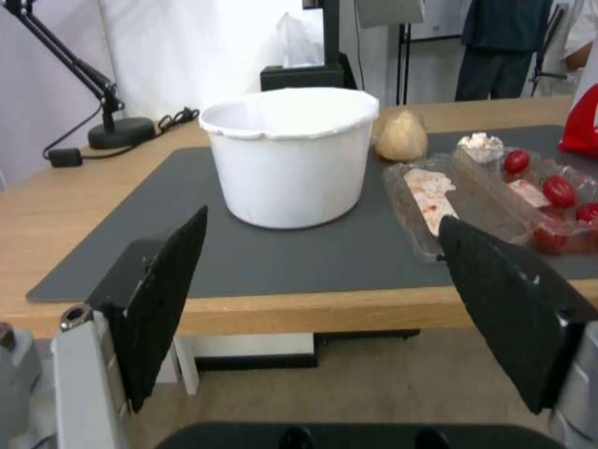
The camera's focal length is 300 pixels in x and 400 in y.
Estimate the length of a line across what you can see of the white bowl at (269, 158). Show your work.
Physical size ≈ 17.7 cm
Edges: (214, 161), (366, 155)
Size in the image = √((366 − 214)² + (161 − 155)²) = 152 px
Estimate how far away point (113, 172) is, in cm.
54.9
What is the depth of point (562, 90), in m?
1.77
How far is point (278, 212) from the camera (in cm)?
33.5
